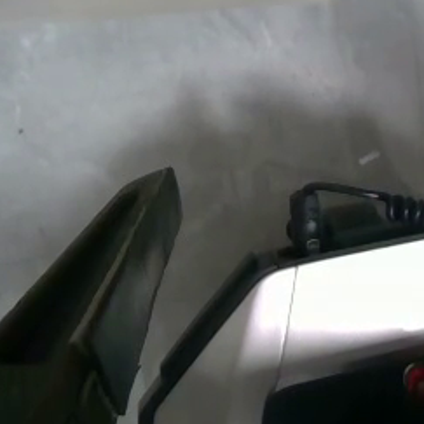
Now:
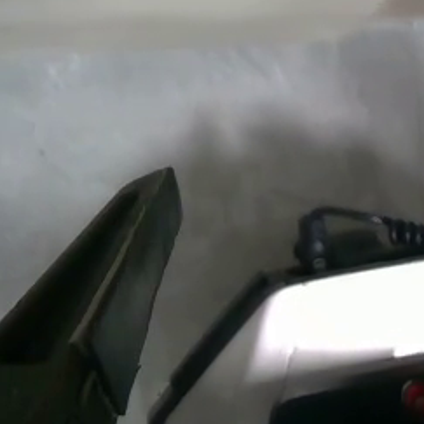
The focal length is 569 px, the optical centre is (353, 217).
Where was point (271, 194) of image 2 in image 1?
[264, 167]
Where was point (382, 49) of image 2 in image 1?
[378, 9]
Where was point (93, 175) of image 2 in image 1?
[76, 153]
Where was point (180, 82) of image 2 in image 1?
[163, 51]
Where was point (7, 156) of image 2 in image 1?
out of view
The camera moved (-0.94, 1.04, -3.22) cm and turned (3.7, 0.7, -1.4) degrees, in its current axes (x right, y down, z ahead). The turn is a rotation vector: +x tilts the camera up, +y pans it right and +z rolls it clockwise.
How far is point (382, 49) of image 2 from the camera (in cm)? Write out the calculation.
In image 1: (378, 9)
Lens distortion: small
Corrected for the turn = (378, 9) rotated by (-3.7, -0.7, 1.4) degrees = (375, 50)
Parallax in x = 375 - 382 = -7 px, too small to triangulate
Depth ≈ 68.4 cm
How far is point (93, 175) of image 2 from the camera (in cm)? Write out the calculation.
In image 1: (76, 153)
Lens distortion: small
Corrected for the turn = (76, 153) rotated by (-3.7, -0.7, 1.4) degrees = (70, 183)
Parallax in x = 70 - 93 = -23 px
Pixels from centre = 70 - 353 = -283 px
Depth = (focal length * move right - pixels from centre * move ahead) / parallax = (569 * (-0.94) - (-283) * (-3.22)) / (-23) = (-534.86 - 911.26) / (-23) = -1446.12 / (-23) = 62.9 cm
